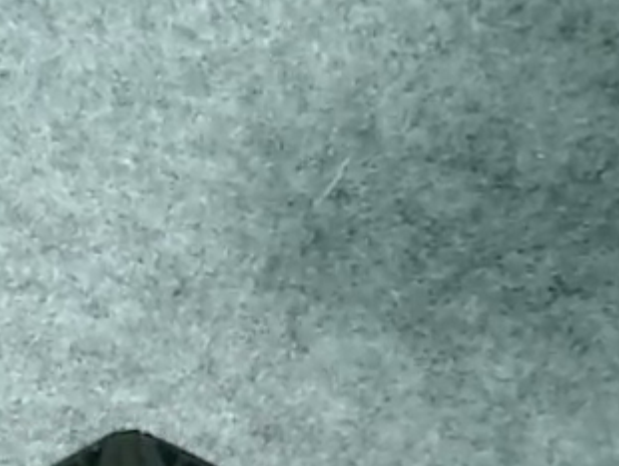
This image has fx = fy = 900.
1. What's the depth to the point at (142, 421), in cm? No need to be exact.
Looks like 17 cm.
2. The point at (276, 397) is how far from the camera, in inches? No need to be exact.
7 in or so.
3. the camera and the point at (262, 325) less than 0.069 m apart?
No
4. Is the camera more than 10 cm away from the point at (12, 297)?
Yes
